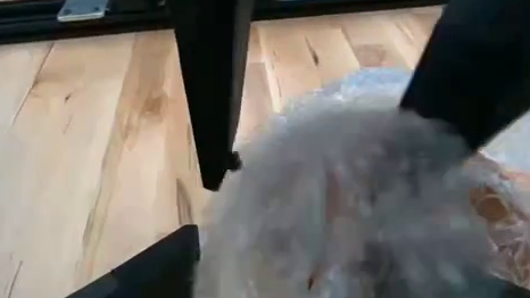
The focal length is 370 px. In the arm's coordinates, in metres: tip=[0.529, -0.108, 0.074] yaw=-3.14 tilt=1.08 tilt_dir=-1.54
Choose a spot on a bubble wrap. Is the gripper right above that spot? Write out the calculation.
Bubble wrap: pixel (364, 198)
Where the gripper would land: (287, 242)
Error right in the image ≈ 0.016 m
Error up in the image ≈ -0.007 m, ignoring height (the point only appears above the landing spot because of the viewpoint)
Image right, in the arm's axes = (cos(yaw), sin(yaw)) = (cos(-3.14), sin(-3.14)) = (-1.000, -0.002)
Image up, in the arm's axes = (-sin(yaw), cos(yaw)) = (0.002, -1.000)
Move = error right × image right + error up × image up = 0.016 × (-1.000, -0.002) + (-0.007) × (0.002, -1.000) = (-0.016, 0.007) m
Goal = tip + move = (0.529, -0.108) + (-0.016, 0.007) = (0.513, -0.101) m
Distance to move = √((-0.016)² + 0.007²) = 0.017 m
Lined up (within 0.02 m)? 0.017 < 0.02, so yes
